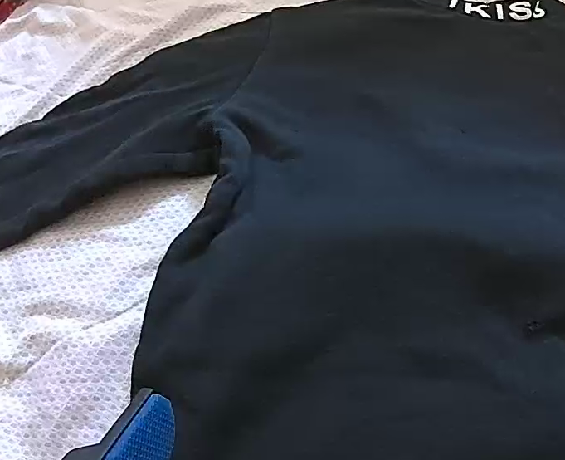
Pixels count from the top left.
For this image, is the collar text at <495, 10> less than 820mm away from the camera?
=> Yes
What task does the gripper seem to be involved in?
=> Handling or folding a garment
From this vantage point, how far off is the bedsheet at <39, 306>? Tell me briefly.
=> The estimated depth of the bedsheet at <39, 306> from the camera is 260mm.
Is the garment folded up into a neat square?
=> No, it is spread out with a sleeve extending to the side.
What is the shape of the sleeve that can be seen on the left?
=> It is long and roughly tube-shaped, lying flat.
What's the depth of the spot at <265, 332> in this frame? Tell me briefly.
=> The spot at <265, 332> appears at a camera distance of 224mm.
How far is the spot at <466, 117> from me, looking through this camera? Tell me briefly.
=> Seen from the camera, the spot at <466, 117> lies at a depth of 307mm.
